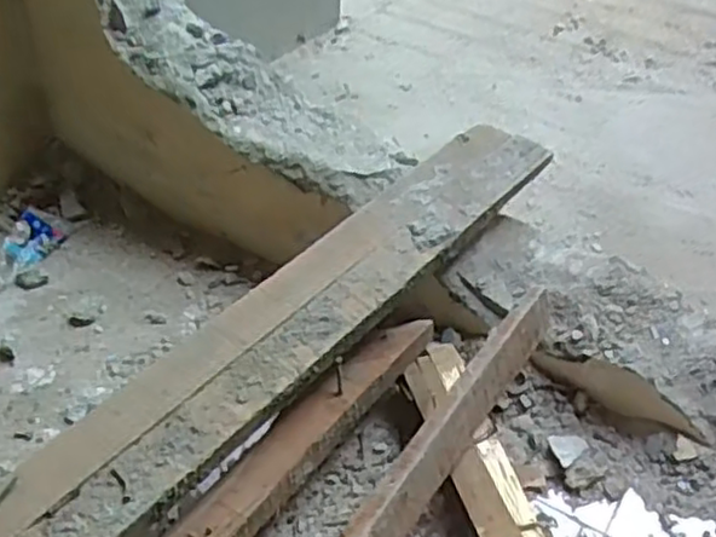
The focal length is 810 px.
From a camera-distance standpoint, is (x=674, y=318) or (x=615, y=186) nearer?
(x=674, y=318)

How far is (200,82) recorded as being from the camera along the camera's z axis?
0.990m

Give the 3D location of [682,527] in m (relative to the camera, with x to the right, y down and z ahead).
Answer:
(0.310, 0.248, 0.790)

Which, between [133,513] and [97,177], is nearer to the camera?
[133,513]

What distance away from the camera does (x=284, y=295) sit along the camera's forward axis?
0.794m

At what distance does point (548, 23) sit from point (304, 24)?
496 millimetres

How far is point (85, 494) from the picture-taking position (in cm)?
64.4

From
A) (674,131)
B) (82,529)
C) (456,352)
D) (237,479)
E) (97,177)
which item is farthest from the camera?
(674,131)

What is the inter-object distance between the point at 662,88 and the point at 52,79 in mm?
1011

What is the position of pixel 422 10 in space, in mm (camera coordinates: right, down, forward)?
(127, -509, 1607)

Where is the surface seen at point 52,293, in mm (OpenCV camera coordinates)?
(-382, 31, 1000)

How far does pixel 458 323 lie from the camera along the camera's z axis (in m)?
0.923

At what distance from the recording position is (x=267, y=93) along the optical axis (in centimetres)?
102.0

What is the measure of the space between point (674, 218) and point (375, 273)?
544 mm

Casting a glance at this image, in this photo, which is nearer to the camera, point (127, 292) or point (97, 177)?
point (127, 292)

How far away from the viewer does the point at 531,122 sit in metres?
1.329

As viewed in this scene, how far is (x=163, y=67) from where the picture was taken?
3.251ft

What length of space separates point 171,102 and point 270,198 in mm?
172

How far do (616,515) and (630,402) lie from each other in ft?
0.395

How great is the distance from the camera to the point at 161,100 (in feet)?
3.275

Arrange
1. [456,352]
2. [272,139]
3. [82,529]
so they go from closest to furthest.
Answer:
1. [82,529]
2. [456,352]
3. [272,139]

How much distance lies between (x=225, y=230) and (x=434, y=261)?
33.3cm

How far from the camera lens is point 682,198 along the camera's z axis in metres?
1.195
